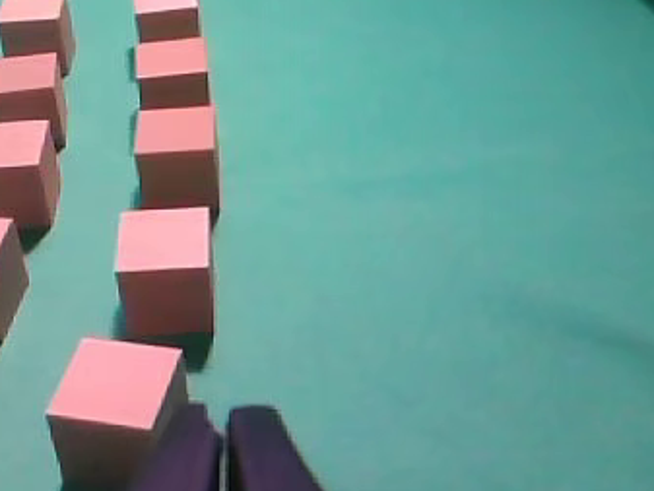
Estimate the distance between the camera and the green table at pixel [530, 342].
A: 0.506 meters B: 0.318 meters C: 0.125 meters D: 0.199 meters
B
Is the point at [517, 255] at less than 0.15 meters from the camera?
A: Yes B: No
B
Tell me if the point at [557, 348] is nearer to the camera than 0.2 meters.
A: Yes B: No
B
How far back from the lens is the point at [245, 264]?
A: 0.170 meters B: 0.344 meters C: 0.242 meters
B
